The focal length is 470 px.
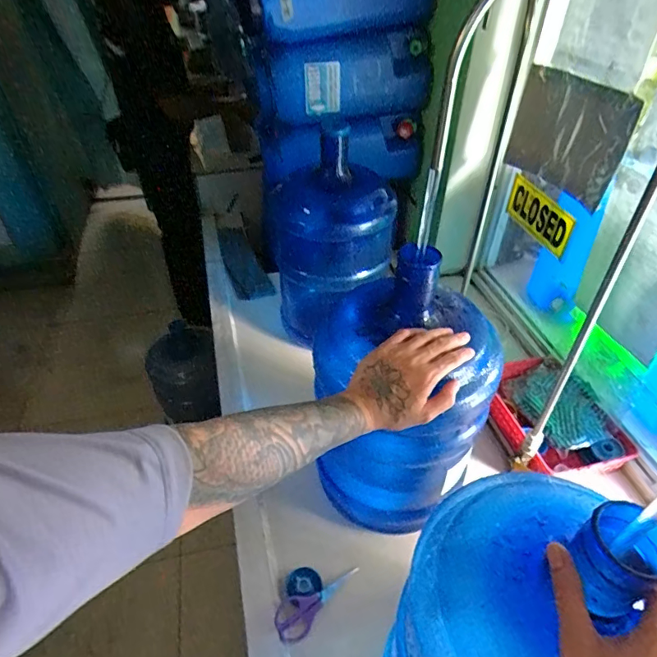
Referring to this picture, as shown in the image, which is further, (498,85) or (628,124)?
(498,85)

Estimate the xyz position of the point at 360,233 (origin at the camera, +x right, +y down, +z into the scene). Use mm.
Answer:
(61, -179, 889)

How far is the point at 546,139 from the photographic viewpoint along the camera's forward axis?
3.224ft

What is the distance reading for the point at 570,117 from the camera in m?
0.919

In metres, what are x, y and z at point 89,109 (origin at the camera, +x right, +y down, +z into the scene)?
(-0.672, -0.616, 1.325)

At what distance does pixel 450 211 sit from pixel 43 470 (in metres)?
1.117

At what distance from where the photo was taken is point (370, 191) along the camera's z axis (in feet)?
3.020

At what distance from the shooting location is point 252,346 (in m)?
1.092

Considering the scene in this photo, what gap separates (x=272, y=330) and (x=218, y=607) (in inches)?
30.85

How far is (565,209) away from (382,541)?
74.1 centimetres

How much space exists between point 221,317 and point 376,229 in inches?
18.12

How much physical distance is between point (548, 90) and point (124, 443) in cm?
101.8

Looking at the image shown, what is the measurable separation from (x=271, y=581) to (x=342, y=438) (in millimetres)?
378

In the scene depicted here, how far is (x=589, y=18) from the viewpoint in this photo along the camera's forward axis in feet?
2.696

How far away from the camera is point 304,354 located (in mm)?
1069

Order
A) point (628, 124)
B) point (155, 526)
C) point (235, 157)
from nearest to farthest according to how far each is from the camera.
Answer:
point (155, 526), point (628, 124), point (235, 157)

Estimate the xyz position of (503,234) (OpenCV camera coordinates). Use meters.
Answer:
(0.464, -0.249, 1.245)

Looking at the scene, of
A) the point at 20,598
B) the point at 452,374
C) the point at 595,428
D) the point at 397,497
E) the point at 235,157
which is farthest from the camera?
the point at 235,157

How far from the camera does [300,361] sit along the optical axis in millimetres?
1068

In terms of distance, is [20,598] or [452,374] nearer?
[20,598]

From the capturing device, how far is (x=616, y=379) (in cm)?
89.7

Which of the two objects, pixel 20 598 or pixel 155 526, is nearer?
pixel 20 598

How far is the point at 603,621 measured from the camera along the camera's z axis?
343 millimetres
